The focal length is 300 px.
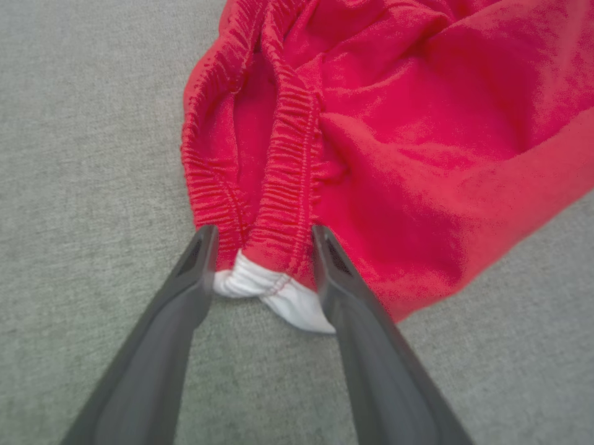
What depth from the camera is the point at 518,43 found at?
129 mm

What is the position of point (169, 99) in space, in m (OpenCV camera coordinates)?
(-0.063, -0.062, 0.144)

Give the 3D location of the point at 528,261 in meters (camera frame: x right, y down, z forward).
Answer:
(0.093, 0.016, 0.126)

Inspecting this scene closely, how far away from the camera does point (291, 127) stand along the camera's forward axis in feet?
0.39

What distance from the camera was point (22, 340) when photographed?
9.3cm

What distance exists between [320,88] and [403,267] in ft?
0.28

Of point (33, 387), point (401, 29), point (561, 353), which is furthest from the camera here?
point (401, 29)

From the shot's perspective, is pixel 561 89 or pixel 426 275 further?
pixel 561 89

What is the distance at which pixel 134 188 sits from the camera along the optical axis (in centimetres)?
12.0

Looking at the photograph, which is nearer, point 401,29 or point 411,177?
point 411,177

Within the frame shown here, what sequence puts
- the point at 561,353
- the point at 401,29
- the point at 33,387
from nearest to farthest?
the point at 33,387 < the point at 561,353 < the point at 401,29

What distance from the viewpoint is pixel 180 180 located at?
12.4 cm

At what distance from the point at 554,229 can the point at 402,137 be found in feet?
0.25

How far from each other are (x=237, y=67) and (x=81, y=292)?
11.3cm

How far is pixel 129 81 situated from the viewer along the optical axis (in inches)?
5.86

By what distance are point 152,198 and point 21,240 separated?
2.04 inches

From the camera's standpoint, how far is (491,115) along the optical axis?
140mm

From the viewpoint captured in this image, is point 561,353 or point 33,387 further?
point 561,353

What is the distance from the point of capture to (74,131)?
0.427 ft

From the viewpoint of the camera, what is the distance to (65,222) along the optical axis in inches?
4.38

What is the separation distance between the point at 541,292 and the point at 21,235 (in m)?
0.20

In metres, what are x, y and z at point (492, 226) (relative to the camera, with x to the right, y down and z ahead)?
(0.063, 0.001, 0.101)

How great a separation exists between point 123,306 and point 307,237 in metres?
0.07
